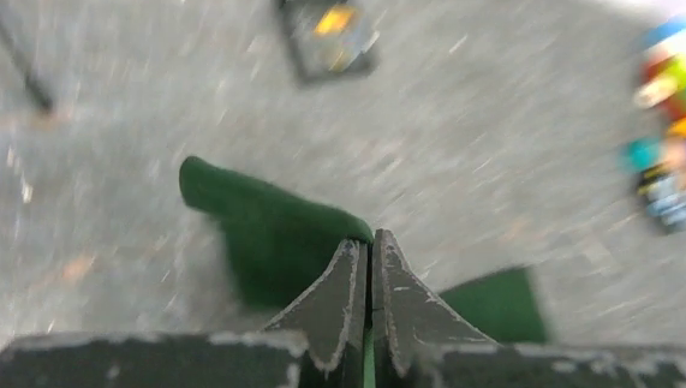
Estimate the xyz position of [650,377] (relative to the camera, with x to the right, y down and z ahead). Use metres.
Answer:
(0.019, 0.011, 0.031)

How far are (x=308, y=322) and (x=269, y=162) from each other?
325mm

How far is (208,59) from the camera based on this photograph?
0.401 metres

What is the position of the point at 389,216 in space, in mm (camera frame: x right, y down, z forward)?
(39, 19, 433)

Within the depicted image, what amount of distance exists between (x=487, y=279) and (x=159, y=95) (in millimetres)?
306

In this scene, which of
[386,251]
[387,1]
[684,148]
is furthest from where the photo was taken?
[684,148]

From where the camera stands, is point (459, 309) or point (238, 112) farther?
point (459, 309)

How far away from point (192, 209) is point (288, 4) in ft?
0.612

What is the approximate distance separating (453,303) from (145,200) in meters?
0.254

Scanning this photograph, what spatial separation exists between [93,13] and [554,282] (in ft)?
1.470

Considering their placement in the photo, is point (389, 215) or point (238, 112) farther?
point (389, 215)

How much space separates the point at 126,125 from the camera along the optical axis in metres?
0.369

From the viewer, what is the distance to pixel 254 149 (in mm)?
400

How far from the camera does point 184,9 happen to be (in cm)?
40.2

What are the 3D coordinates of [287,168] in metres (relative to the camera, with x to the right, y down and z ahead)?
(-0.042, -0.020, 0.407)

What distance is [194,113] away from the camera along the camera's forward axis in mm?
388

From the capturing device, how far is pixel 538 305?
0.472 metres

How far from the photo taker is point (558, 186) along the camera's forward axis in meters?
0.513

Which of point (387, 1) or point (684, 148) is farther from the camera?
point (684, 148)

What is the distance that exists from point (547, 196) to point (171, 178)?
349 mm

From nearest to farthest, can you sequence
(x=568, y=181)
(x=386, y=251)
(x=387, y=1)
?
(x=386, y=251) < (x=387, y=1) < (x=568, y=181)

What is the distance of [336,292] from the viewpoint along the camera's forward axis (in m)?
0.098

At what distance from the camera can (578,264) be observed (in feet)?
1.645
